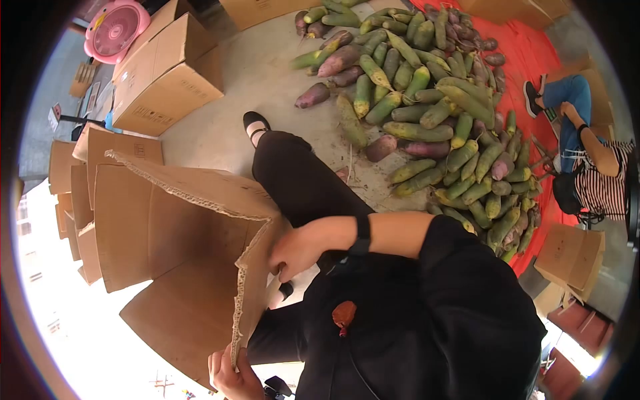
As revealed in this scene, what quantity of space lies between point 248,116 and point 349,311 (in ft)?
2.495

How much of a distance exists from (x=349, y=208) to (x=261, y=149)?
20.6 centimetres

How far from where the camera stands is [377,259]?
288 millimetres

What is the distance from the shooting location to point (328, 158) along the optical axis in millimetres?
735

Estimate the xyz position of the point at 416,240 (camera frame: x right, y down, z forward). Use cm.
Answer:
(11.9, 5.6, 26.2)

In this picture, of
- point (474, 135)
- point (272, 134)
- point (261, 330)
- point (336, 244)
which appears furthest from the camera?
point (474, 135)

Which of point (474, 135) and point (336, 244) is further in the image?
point (474, 135)

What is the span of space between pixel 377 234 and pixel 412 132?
0.501 metres

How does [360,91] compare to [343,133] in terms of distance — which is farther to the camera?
[343,133]

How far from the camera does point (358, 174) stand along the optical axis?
0.735 metres

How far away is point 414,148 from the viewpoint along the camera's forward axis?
2.227 ft

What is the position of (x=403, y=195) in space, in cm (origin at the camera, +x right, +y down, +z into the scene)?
(26.6, -1.7, 71.3)

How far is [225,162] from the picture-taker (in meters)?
0.760

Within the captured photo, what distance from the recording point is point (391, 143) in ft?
2.167

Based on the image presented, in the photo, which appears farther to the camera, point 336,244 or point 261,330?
point 261,330

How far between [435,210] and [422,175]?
0.142 metres

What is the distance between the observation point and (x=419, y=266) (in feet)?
0.844

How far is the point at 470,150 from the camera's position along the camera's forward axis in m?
0.583

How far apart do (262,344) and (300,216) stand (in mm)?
346

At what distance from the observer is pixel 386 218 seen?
0.273m

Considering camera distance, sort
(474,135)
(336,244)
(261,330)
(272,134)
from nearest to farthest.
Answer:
(336,244) → (272,134) → (261,330) → (474,135)

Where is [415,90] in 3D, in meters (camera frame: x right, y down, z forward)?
(0.298, -0.383, 0.600)

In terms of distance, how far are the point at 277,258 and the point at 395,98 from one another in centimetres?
63.8
